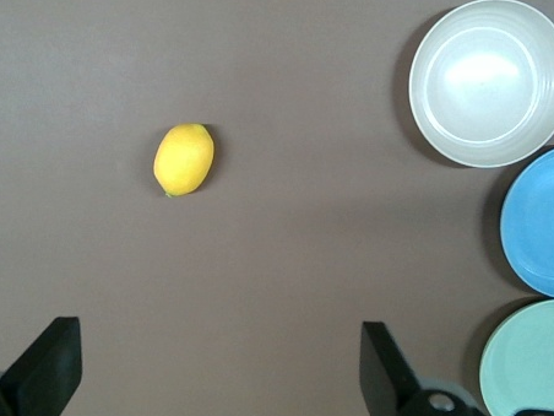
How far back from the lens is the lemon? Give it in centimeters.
About 52.8 cm.

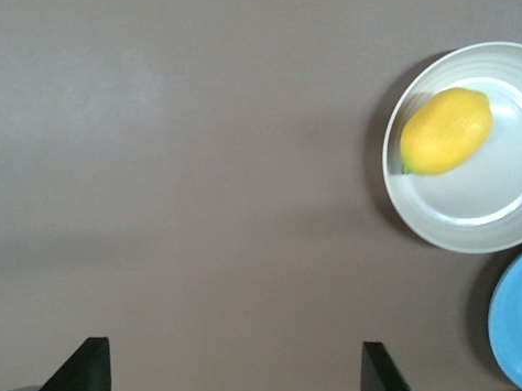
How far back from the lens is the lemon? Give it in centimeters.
About 36.0 cm.

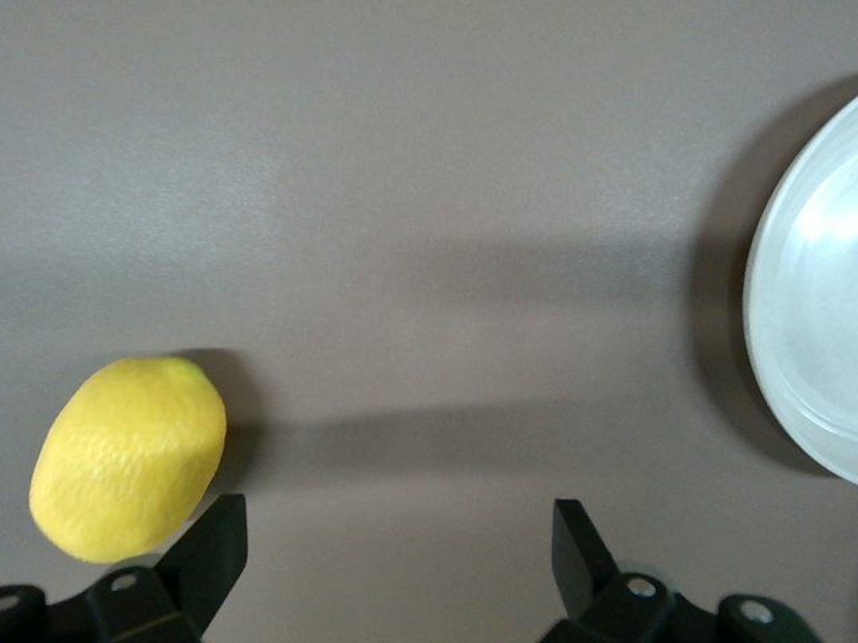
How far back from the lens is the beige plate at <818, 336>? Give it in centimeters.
About 24.3 cm.

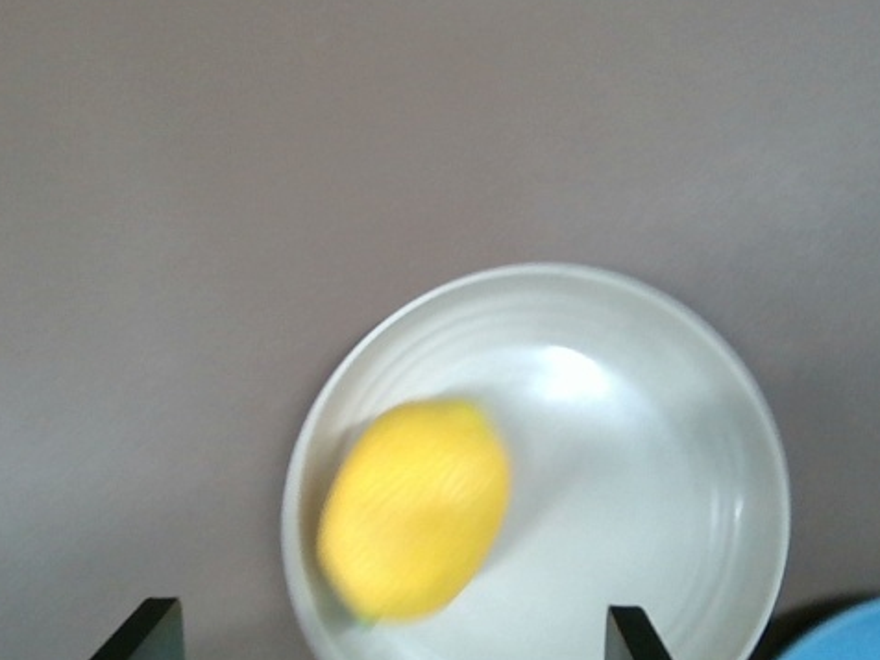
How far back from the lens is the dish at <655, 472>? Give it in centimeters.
About 29.7 cm.

